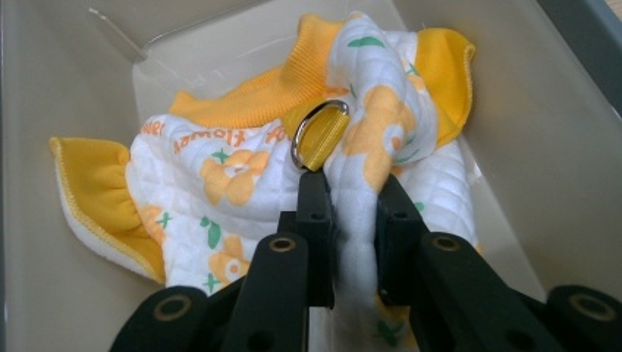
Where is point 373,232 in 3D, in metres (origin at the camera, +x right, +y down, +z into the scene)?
(0.016, 0.015, 0.085)

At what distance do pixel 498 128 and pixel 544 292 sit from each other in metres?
0.077

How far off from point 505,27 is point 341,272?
10.6 centimetres

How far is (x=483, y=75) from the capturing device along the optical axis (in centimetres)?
13.5

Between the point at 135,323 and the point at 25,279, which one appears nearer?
the point at 135,323

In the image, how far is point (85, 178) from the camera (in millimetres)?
127

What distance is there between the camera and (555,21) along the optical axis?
0.096m

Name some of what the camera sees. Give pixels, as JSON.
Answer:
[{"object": "metal ring", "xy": [320, 134]}]

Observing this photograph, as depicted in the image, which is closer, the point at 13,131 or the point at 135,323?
the point at 135,323

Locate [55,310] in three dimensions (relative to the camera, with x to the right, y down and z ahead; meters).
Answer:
(-0.087, 0.045, 0.107)

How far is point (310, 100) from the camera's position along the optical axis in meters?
0.126

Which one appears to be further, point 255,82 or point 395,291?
point 255,82

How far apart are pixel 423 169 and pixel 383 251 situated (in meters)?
0.050

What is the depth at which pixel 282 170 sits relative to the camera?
4.14 inches

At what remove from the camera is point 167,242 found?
13.9 centimetres

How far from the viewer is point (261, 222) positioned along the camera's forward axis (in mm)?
101

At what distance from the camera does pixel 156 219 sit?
142 millimetres

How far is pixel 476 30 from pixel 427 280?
114mm
